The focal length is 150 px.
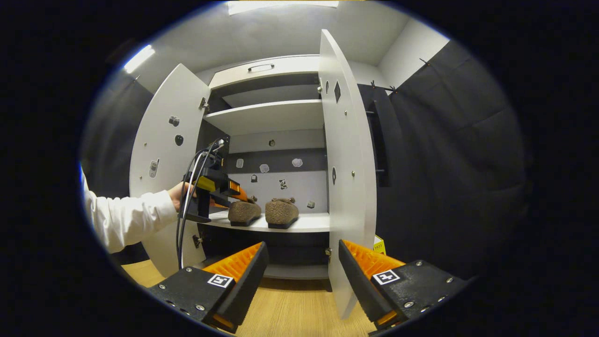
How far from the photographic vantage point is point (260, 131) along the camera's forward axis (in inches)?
29.12

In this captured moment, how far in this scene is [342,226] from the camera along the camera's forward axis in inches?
9.42

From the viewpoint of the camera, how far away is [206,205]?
31.6cm

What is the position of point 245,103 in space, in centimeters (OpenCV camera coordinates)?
(-30.5, -43.4, 71.0)

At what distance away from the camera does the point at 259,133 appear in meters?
0.758

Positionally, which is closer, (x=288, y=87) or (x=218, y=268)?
(x=218, y=268)

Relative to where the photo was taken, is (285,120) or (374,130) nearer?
(285,120)

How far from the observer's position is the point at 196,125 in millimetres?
473

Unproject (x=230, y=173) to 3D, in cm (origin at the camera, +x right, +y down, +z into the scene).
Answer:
(-37.6, 1.0, 73.8)

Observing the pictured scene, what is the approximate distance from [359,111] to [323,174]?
548 mm

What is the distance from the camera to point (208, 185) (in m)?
0.311

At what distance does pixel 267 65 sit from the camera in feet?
1.687

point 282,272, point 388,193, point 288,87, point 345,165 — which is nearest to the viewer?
point 345,165

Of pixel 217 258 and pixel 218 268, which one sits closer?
pixel 218 268

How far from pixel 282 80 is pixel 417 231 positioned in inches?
51.41

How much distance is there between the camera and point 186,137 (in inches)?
16.79

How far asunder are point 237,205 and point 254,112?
410mm

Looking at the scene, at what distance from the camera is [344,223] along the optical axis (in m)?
0.231

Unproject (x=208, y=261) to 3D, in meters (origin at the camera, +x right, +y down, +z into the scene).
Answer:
(-0.389, 0.428, 0.435)

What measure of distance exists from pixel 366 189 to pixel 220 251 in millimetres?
722

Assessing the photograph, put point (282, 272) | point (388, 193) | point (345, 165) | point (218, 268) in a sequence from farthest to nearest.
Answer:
point (388, 193), point (282, 272), point (345, 165), point (218, 268)

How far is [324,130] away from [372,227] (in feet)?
2.122

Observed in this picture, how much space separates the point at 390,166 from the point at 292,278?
3.054 ft
